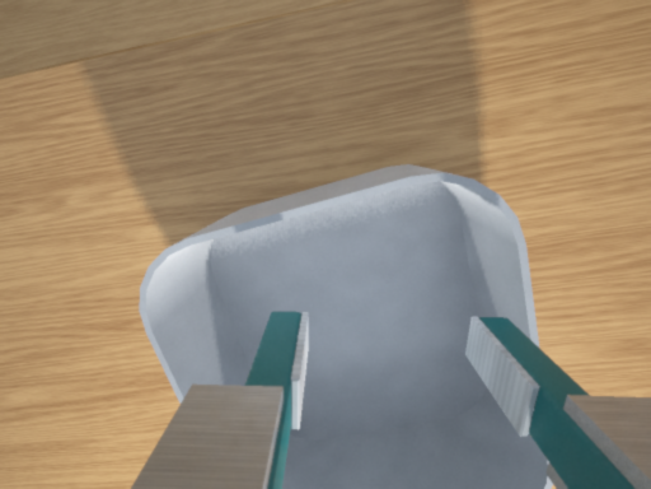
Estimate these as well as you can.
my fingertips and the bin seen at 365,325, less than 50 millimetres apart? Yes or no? No
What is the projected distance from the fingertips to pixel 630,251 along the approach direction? 69 millimetres
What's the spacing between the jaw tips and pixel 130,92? 191 millimetres
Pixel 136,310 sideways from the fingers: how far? 157 millimetres left
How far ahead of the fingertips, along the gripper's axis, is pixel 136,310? 87 millimetres
